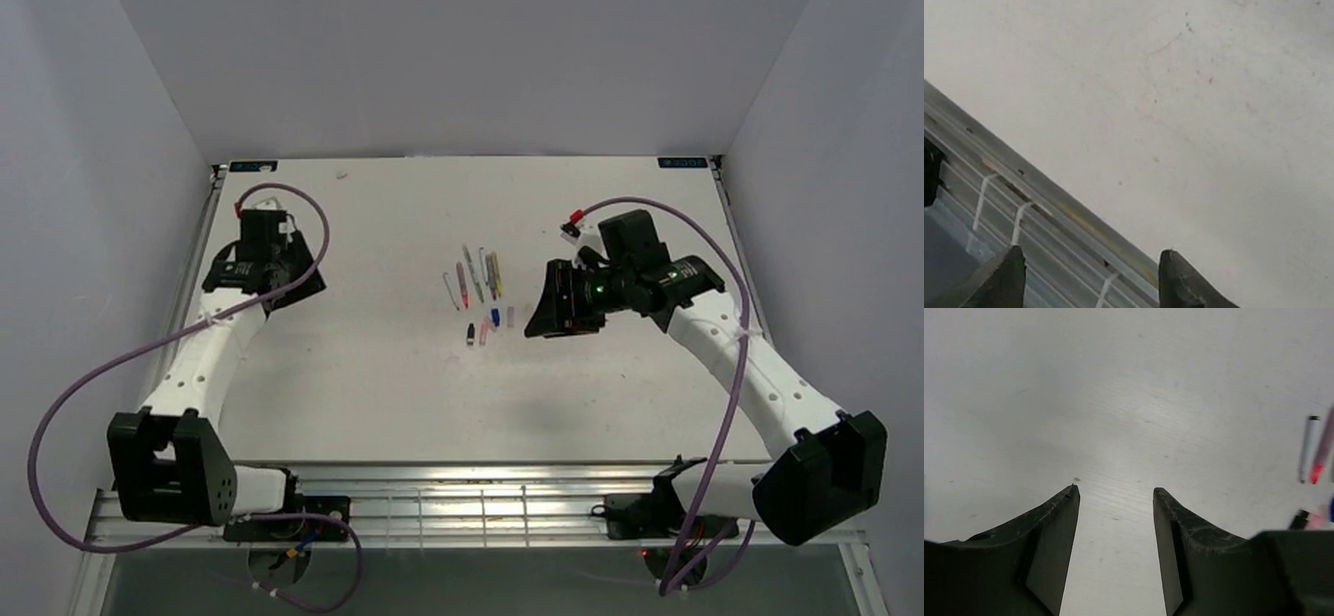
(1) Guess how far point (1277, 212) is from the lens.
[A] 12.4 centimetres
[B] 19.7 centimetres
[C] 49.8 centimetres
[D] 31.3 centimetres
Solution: D
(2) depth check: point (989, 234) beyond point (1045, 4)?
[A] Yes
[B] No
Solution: A
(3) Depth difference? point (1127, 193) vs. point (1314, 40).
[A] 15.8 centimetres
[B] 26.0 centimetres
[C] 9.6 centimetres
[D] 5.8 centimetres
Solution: C
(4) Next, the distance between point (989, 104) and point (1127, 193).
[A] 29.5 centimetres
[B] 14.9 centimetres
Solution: B
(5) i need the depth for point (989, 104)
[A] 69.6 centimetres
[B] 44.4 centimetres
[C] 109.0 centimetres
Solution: B
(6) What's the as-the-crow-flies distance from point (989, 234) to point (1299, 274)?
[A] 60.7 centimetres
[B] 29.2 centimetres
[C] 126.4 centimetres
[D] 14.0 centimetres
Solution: B
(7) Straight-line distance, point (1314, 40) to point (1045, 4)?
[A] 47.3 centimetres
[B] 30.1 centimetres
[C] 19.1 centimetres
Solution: C
